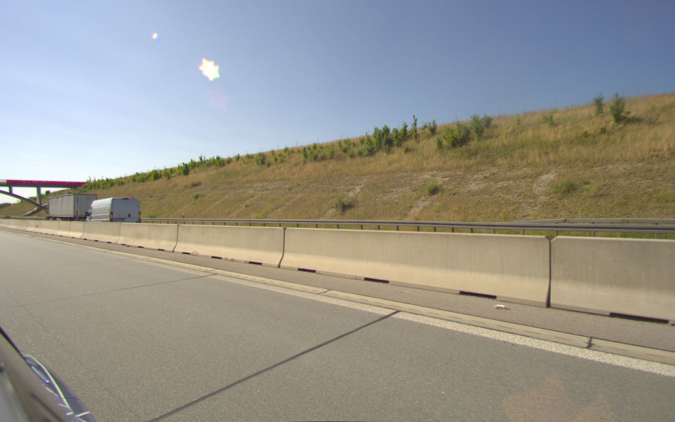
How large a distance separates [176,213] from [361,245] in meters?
53.7

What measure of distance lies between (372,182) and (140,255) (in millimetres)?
26353

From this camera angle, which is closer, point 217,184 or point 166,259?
point 166,259

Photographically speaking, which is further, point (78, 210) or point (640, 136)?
point (78, 210)

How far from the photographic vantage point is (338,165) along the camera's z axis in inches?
1801

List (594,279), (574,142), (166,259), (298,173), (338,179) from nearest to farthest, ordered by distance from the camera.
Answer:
(594,279)
(166,259)
(574,142)
(338,179)
(298,173)

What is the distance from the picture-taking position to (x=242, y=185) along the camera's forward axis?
55347 mm

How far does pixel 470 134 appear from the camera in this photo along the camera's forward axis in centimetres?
3598

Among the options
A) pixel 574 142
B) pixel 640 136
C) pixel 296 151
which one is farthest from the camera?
pixel 296 151

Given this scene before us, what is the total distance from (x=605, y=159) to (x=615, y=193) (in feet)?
15.3

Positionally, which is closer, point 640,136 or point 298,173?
point 640,136

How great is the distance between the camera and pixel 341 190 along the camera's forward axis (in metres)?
37.6

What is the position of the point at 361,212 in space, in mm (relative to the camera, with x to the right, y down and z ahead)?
(2617, 238, 31099)

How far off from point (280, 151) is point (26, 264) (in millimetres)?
56576

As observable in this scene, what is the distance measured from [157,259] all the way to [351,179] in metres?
29.2

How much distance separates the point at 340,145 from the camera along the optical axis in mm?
49411

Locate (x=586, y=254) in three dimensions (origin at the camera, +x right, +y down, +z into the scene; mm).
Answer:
(3597, 610, 4952)

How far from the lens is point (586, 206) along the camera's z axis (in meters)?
20.5

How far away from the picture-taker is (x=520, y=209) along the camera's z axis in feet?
74.7

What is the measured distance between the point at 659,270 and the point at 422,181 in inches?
1106

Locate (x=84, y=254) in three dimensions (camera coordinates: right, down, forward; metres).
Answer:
(-9.57, 1.68, 13.57)

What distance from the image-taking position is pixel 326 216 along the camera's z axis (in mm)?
32958

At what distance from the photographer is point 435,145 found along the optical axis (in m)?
37.4
